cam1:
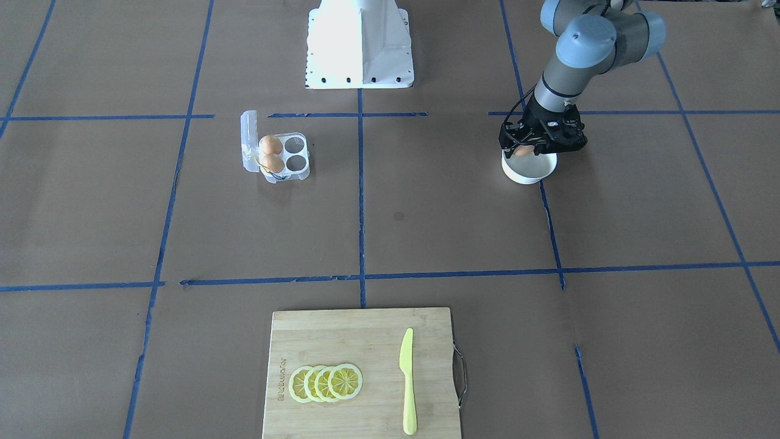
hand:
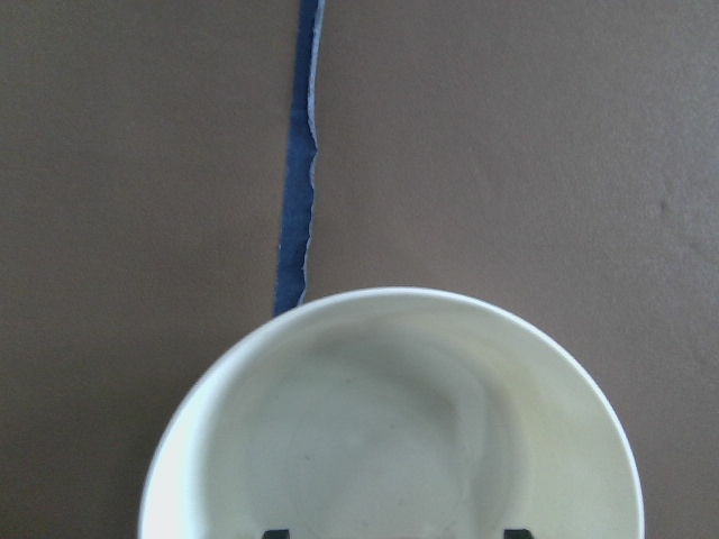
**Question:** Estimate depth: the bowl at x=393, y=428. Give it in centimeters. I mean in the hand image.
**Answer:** Approx. 17.0 cm

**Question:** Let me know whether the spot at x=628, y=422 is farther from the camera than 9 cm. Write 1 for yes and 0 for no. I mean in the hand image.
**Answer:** 1

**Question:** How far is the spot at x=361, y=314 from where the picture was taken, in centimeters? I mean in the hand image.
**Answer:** Approx. 16.1 cm

